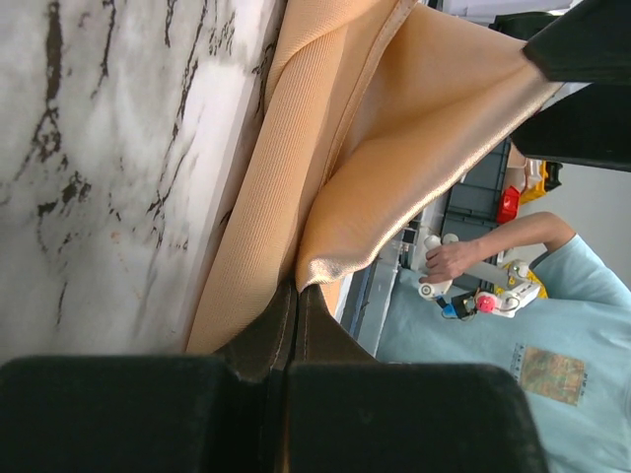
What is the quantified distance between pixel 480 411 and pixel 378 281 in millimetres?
531

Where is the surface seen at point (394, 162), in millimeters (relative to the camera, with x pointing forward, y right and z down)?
(139, 28, -28)

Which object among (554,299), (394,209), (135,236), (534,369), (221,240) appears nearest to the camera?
(135,236)

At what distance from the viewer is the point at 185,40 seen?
0.241ft

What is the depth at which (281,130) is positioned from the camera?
10.5 cm

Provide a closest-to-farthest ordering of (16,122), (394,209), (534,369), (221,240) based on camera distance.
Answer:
(16,122)
(221,240)
(394,209)
(534,369)

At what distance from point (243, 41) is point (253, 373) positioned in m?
0.076

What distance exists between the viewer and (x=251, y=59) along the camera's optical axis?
0.320ft

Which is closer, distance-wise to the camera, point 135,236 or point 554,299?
point 135,236

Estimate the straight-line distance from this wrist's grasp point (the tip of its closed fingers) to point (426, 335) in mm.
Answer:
947

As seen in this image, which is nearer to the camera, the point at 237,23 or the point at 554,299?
the point at 237,23

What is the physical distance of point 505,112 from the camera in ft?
0.429

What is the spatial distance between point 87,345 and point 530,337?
1045 mm

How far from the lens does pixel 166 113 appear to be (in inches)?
2.86

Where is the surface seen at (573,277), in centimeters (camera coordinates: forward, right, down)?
(91.2, 60.9, 8.6)

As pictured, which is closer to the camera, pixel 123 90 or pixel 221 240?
pixel 123 90

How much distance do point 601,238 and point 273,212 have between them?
2.820m

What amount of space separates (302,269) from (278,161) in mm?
41

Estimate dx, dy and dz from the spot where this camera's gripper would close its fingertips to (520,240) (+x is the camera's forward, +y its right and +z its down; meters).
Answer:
(0.738, 0.473, -0.019)

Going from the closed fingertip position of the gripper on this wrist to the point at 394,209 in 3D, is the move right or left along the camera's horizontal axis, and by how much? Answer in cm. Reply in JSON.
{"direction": "right", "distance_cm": 3.2}

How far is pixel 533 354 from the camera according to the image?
905mm

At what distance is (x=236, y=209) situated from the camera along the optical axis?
104 mm

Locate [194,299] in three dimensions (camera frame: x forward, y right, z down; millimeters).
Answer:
(98, -31, 15)

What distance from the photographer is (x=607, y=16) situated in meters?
0.099

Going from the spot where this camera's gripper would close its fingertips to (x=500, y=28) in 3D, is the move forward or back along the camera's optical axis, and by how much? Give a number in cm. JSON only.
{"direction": "forward", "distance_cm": 26.9}

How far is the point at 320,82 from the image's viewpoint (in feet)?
0.359
